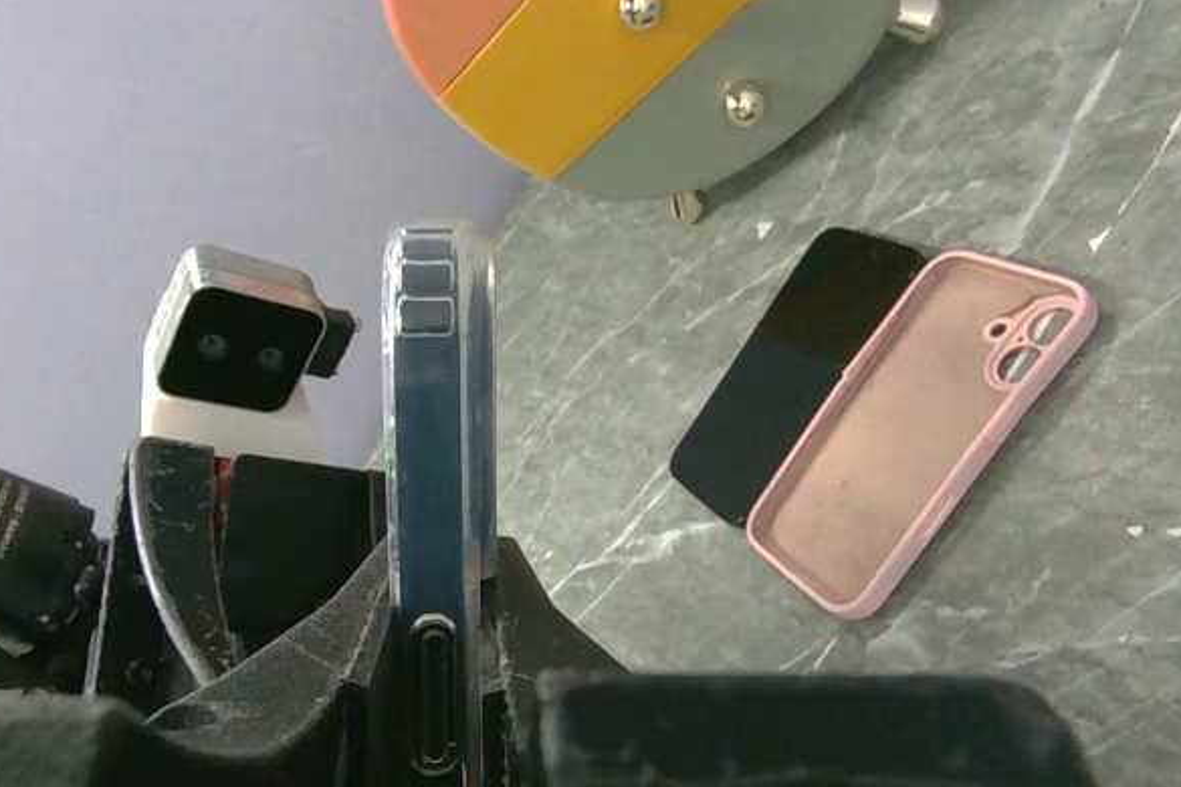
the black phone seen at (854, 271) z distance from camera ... 41 cm
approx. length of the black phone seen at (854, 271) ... 15 cm
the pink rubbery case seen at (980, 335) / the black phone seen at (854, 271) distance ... 7 cm
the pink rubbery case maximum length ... 15 cm
